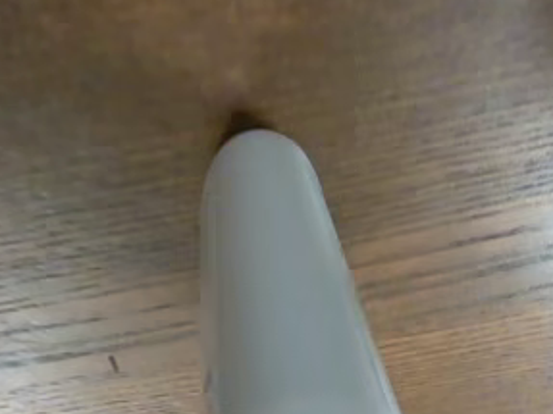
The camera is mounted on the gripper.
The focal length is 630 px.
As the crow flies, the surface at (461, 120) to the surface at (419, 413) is 9.8 centimetres.
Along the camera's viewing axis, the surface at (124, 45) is 13.7 centimetres out.
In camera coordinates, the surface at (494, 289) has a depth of 17.8 centimetres.
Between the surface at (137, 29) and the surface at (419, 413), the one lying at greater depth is the surface at (419, 413).
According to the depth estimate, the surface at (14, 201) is 15.1 centimetres from the camera.
